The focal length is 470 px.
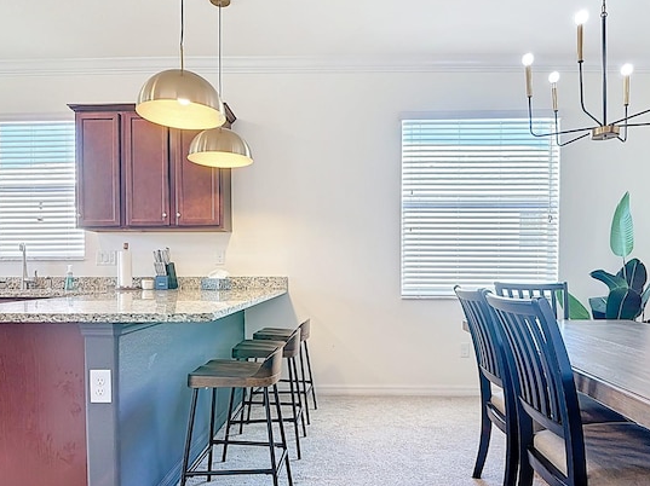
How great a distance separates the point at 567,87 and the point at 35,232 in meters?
4.71

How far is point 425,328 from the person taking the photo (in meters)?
3.91

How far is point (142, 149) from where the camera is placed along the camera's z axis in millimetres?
3689

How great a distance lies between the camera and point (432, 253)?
3.95 metres

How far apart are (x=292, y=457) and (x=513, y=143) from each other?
301 centimetres

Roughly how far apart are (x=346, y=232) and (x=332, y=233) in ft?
0.41

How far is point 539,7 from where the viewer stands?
3115 millimetres

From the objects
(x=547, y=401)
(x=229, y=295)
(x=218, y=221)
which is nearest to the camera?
(x=547, y=401)

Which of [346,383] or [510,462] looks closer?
[510,462]

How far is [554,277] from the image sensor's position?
3.88m

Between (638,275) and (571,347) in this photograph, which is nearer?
(571,347)

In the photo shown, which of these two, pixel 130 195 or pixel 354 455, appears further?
pixel 130 195

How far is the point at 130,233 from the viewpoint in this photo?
158 inches

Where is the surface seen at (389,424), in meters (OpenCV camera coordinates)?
(0.44, 1.25, 3.15)

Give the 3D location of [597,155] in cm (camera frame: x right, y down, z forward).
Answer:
(228, -73, 387)

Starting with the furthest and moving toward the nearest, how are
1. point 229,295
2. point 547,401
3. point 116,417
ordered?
point 229,295 → point 116,417 → point 547,401

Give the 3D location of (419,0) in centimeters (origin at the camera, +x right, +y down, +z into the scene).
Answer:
(62, -158, 307)

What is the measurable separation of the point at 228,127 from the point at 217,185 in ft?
1.78

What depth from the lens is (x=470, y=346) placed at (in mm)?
3875

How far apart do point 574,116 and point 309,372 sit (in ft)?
9.96

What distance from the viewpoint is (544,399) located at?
1520 mm

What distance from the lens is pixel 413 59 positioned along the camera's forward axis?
3.89 meters

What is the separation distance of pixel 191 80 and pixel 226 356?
6.41ft
